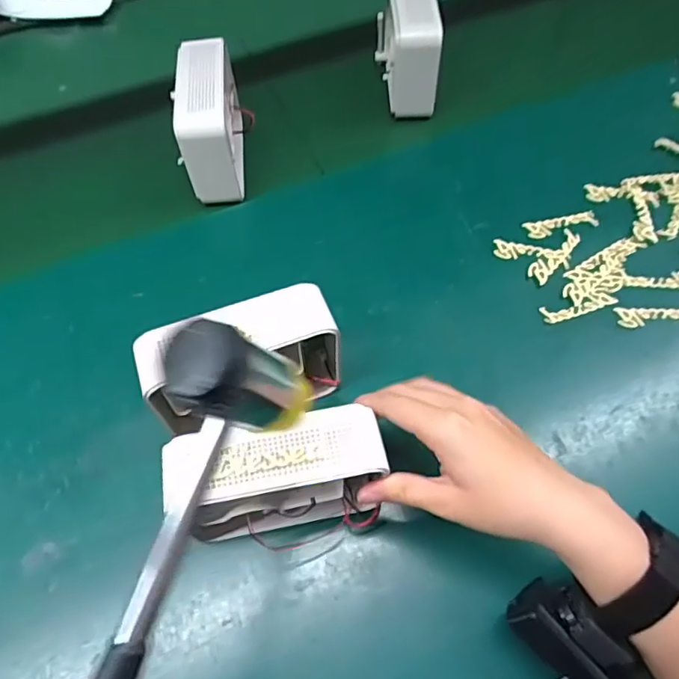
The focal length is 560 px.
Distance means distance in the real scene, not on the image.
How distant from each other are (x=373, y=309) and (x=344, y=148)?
20.8cm

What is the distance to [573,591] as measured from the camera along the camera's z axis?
1.046ft

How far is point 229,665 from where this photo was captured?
0.349 m

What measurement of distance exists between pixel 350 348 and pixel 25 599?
278 mm

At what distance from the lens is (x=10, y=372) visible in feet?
1.463

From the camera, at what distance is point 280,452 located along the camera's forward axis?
31.1 centimetres

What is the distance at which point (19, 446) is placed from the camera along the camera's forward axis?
41.5 cm

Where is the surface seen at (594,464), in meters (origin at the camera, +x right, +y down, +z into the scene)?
(0.185, 0.090, 0.409)

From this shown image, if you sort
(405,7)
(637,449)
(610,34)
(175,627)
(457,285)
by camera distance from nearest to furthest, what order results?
1. (175,627)
2. (637,449)
3. (457,285)
4. (405,7)
5. (610,34)

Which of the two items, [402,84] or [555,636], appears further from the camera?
[402,84]

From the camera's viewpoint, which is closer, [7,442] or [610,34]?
[7,442]

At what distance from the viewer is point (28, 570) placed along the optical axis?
373mm

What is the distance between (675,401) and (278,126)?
0.455 metres

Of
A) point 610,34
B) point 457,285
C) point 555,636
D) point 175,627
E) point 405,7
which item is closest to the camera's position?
point 555,636

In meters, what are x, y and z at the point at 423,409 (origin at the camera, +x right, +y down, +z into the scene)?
(0.048, 0.040, 0.320)

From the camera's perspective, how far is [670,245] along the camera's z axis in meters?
0.495

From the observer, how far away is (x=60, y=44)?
0.727 meters

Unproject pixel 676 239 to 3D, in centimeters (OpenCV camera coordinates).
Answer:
(29.9, -8.9, 50.1)

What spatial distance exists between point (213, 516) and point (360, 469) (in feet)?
0.326

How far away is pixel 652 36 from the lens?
2.666ft

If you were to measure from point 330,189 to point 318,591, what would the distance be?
1.150 ft

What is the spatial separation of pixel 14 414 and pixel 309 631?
0.270 metres

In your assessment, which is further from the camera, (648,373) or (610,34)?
(610,34)
